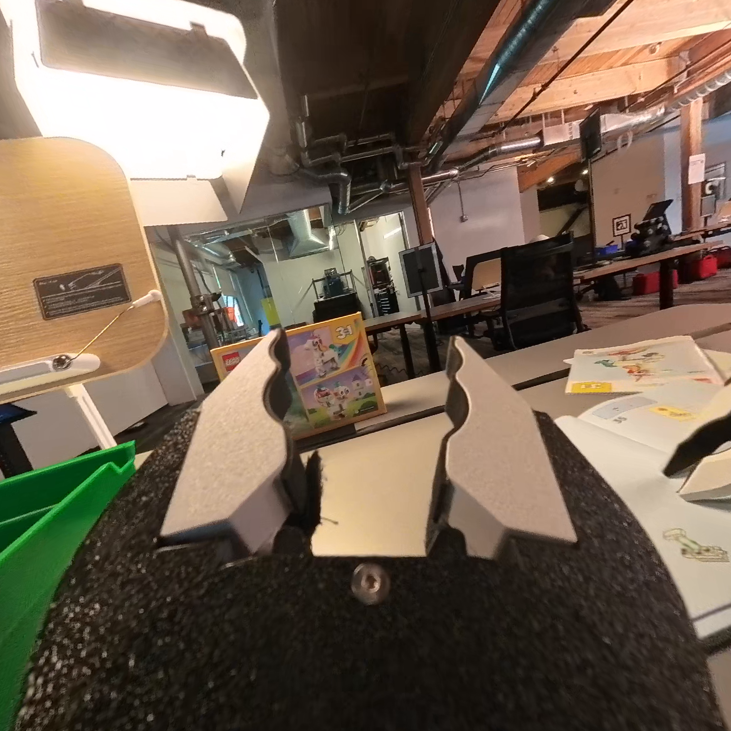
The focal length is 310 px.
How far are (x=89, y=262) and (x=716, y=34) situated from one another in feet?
26.413

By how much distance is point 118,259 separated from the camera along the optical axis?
29.9 centimetres

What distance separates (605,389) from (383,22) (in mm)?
4337

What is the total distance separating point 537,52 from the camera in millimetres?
2732

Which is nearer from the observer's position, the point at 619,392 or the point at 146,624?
the point at 146,624

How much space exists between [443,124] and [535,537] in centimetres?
536.4

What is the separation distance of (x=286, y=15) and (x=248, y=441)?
4148 millimetres

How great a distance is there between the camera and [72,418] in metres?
3.099

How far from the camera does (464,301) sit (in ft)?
8.895

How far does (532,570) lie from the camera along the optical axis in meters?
0.055

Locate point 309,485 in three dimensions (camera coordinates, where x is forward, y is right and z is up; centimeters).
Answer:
(30.0, -5.3, -11.6)

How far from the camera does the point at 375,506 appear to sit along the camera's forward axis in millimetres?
246

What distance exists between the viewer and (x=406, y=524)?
0.220 metres

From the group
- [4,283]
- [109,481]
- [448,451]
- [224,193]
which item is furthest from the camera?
[224,193]

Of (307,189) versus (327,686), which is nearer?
(327,686)

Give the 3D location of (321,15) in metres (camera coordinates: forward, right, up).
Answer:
(2.849, -0.394, 3.180)

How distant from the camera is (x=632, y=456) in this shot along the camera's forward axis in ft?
0.723

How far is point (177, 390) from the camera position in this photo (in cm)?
487.6

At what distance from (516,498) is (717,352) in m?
0.481

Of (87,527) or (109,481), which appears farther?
(109,481)

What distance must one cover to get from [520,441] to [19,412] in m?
1.720

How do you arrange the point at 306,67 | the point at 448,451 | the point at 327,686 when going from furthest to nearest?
1. the point at 306,67
2. the point at 448,451
3. the point at 327,686

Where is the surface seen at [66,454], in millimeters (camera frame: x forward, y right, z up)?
(2935, -2802, -835)
